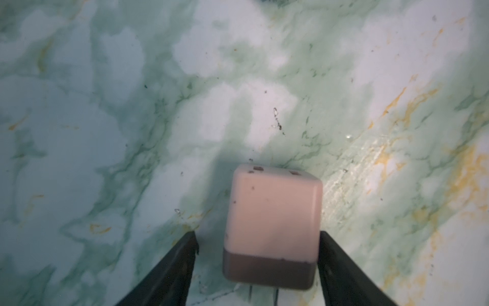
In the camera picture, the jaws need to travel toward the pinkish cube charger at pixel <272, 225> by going up.
